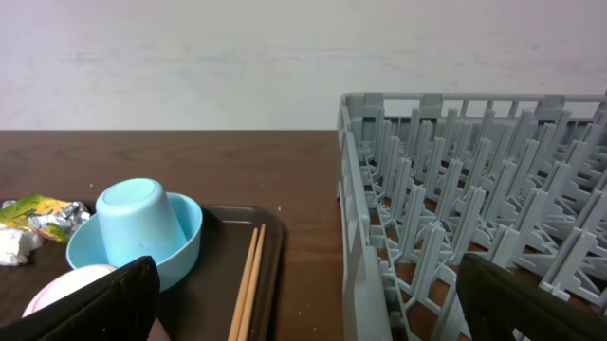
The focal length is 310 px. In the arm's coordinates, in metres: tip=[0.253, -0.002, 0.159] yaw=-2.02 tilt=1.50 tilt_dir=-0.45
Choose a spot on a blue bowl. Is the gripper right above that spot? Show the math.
Blue bowl: at (85, 254)
Where the gripper would land: below the image
Gap right in the image ≈ -0.202 m
Gap up in the image ≈ 0.141 m
Image right, in the arm's axes = (cos(yaw), sin(yaw)) = (cos(-2.02), sin(-2.02)) = (-0.434, -0.901)
Image up, in the arm's axes = (-sin(yaw), cos(yaw)) = (0.901, -0.434)
Move = gap right × image right + gap up × image up = -0.202 × (-0.434, -0.901) + 0.141 × (0.901, -0.434) = (0.215, 0.121) m
New position = tip + move = (0.253, -0.002) + (0.215, 0.121) = (0.468, 0.119) m
Length of the move = √(0.215² + 0.121²) = 0.247 m
Lined up (within 0.02 m)? 0.247 ≥ 0.02, so no
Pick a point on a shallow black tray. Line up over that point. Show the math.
Shallow black tray: at (196, 303)
Where the gripper would land: below the image
Gap right in the image ≈ -0.099 m
Gap up in the image ≈ 0.119 m
Image right, in the arm's axes = (cos(yaw), sin(yaw)) = (cos(-2.02), sin(-2.02)) = (-0.434, -0.901)
Image up, in the arm's axes = (-sin(yaw), cos(yaw)) = (0.901, -0.434)
Move = gap right × image right + gap up × image up = -0.099 × (-0.434, -0.901) + 0.119 × (0.901, -0.434) = (0.150, 0.038) m
New position = tip + move = (0.253, -0.002) + (0.150, 0.038) = (0.403, 0.036) m
Length of the move = √(0.150² + 0.038²) = 0.155 m
Lined up before the move (within 0.02 m)? 0.155 ≥ 0.02, so no
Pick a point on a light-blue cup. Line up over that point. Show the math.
Light-blue cup: at (142, 232)
Where the gripper would land: below the image
Gap right in the image ≈ -0.141 m
Gap up in the image ≈ 0.140 m
Image right, in the arm's axes = (cos(yaw), sin(yaw)) = (cos(-2.02), sin(-2.02)) = (-0.434, -0.901)
Image up, in the arm's axes = (-sin(yaw), cos(yaw)) = (0.901, -0.434)
Move = gap right × image right + gap up × image up = -0.141 × (-0.434, -0.901) + 0.140 × (0.901, -0.434) = (0.187, 0.066) m
New position = tip + move = (0.253, -0.002) + (0.187, 0.066) = (0.440, 0.064) m
Length of the move = √(0.187² + 0.066²) = 0.198 m
Lined up before the move (within 0.02 m)? 0.198 ≥ 0.02, so no
